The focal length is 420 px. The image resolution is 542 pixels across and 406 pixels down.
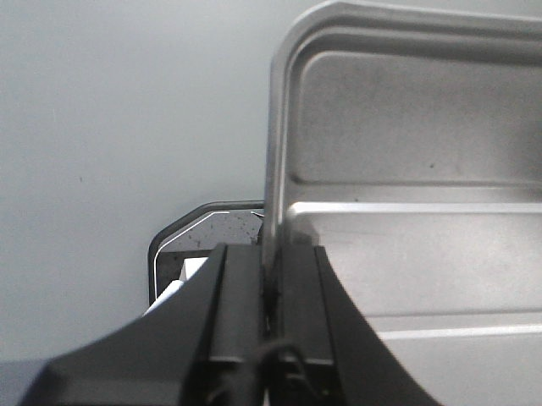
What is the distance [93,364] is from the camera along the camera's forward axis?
0.07 meters

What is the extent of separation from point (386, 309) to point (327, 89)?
0.09 metres

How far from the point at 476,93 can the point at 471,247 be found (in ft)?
0.20

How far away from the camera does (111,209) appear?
0.92 meters

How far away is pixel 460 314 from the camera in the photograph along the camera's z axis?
17.6 cm

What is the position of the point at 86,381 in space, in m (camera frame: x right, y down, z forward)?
(-0.025, 0.029, 0.061)

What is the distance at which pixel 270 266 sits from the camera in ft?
0.38

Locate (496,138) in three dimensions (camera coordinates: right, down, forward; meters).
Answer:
(0.090, -0.017, 0.162)

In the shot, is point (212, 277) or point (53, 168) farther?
point (53, 168)

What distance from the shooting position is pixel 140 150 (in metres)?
0.89

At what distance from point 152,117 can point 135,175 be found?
134 mm

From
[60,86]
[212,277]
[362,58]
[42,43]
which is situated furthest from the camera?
[42,43]

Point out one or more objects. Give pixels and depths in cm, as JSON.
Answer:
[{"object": "silver tray", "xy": [424, 254], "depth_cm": 16.5}]

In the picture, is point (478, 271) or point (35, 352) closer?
point (478, 271)

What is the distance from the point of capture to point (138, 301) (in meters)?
1.09

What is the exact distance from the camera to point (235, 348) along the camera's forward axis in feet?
0.27

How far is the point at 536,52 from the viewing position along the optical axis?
0.492 ft
